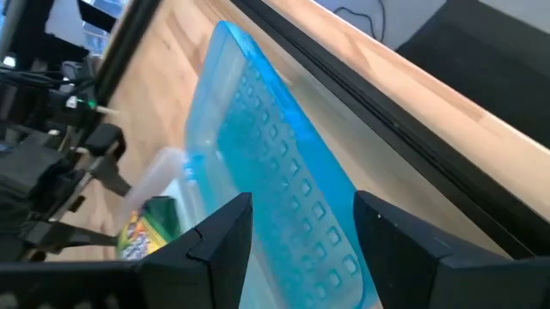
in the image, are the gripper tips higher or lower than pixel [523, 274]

The gripper tips are higher in the image.

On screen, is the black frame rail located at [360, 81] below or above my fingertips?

The black frame rail located at [360, 81] appears above the fingertips in the frame.

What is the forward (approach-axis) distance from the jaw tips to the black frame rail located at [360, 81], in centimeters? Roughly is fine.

The black frame rail located at [360, 81]: 10 cm.

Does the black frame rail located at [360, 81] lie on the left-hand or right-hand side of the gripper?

Going by the photo, right.

